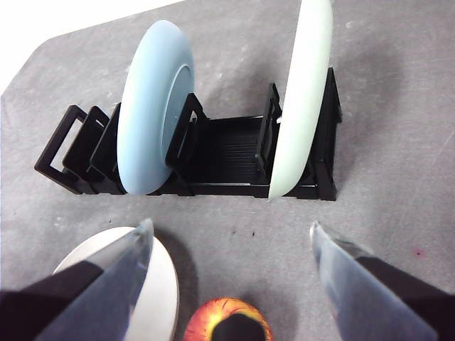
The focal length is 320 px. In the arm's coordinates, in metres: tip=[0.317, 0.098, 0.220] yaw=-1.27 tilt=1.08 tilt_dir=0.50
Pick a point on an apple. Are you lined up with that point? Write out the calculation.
Apple: pixel (227, 316)
Where the gripper would land if it went straight down: (311, 334)
Offset right in the image ≈ -0.058 m
Offset up in the image ≈ 0.006 m
Image right, in the arm's axes = (cos(yaw), sin(yaw)) = (cos(-1.27), sin(-1.27)) = (0.296, -0.955)
Image up, in the arm's axes = (-sin(yaw), cos(yaw)) = (0.955, 0.296)
Move = offset right * image right + offset up * image up = -0.058 * (0.296, -0.955) + 0.006 * (0.955, 0.296) = (-0.011, 0.057) m
Goal = tip + move = (0.317, 0.098) + (-0.011, 0.057) = (0.306, 0.155) m
Length of the move = sqrt((-0.011)^2 + 0.057^2) = 0.058 m
Lined up (within 0.02 m)? 0.058 >= 0.02, so no
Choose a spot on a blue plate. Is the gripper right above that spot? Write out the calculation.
Blue plate: pixel (153, 106)
Where the gripper would land if it went straight down: (311, 334)
Offset right in the image ≈ -0.092 m
Offset up in the image ≈ 0.162 m
Image right, in the arm's axes = (cos(yaw), sin(yaw)) = (cos(-1.27), sin(-1.27)) = (0.296, -0.955)
Image up, in the arm's axes = (-sin(yaw), cos(yaw)) = (0.955, 0.296)
Move = offset right * image right + offset up * image up = -0.092 * (0.296, -0.955) + 0.162 * (0.955, 0.296) = (0.127, 0.136) m
Goal = tip + move = (0.317, 0.098) + (0.127, 0.136) = (0.444, 0.234) m
Length of the move = sqrt(0.127^2 + 0.136^2) = 0.186 m
Lined up (within 0.02 m)? 0.186 >= 0.02, so no
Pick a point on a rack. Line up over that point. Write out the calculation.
Rack: pixel (227, 153)
Where the gripper would land if it went straight down: (311, 334)
Offset right in the image ≈ -0.075 m
Offset up in the image ≈ 0.221 m
Image right, in the arm's axes = (cos(yaw), sin(yaw)) = (cos(-1.27), sin(-1.27)) = (0.296, -0.955)
Image up, in the arm's axes = (-sin(yaw), cos(yaw)) = (0.955, 0.296)
Move = offset right * image right + offset up * image up = -0.075 * (0.296, -0.955) + 0.221 * (0.955, 0.296) = (0.189, 0.137) m
Goal = tip + move = (0.317, 0.098) + (0.189, 0.137) = (0.506, 0.235) m
Length of the move = sqrt(0.189^2 + 0.137^2) = 0.233 m
Lined up before moving (within 0.02 m)? 0.233 >= 0.02, so no
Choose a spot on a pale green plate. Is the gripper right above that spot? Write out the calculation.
Pale green plate: pixel (306, 92)
Where the gripper would land if it went straight down: (311, 334)
Offset right in the image ≈ 0.040 m
Offset up in the image ≈ 0.116 m
Image right, in the arm's axes = (cos(yaw), sin(yaw)) = (cos(-1.27), sin(-1.27)) = (0.296, -0.955)
Image up, in the arm's axes = (-sin(yaw), cos(yaw)) = (0.955, 0.296)
Move = offset right * image right + offset up * image up = 0.040 * (0.296, -0.955) + 0.116 * (0.955, 0.296) = (0.123, -0.004) m
Goal = tip + move = (0.317, 0.098) + (0.123, -0.004) = (0.440, 0.094) m
Length of the move = sqrt(0.123^2 + (-0.004)^2) = 0.123 m
Lined up (within 0.02 m)? 0.123 >= 0.02, so no
